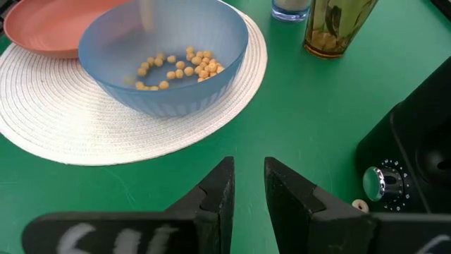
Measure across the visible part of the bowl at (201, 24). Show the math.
True size: about 16.2 cm
Opposite edges: (79, 58), (242, 58)
Size in pixels = 242 - 79 = 163 px
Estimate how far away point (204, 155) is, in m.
0.235
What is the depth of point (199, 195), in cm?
6.8
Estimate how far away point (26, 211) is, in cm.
20.2
